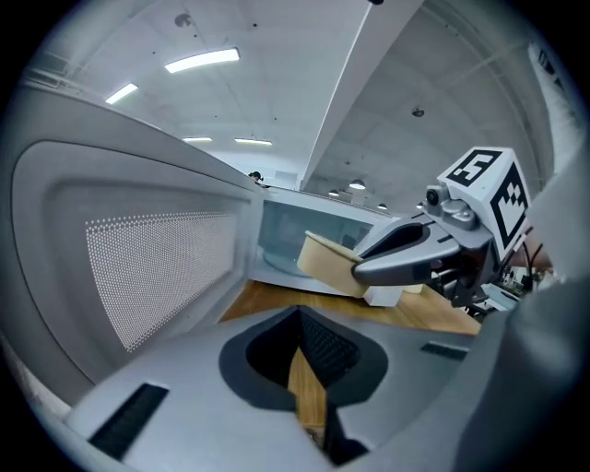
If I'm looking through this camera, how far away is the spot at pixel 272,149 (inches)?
176.8
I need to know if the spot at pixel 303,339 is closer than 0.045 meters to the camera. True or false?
False.
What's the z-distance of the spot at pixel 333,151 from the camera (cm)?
405.2
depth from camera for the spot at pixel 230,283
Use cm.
23.8
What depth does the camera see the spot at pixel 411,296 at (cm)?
41.6
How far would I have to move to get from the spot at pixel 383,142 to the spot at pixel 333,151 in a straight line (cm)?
160.5
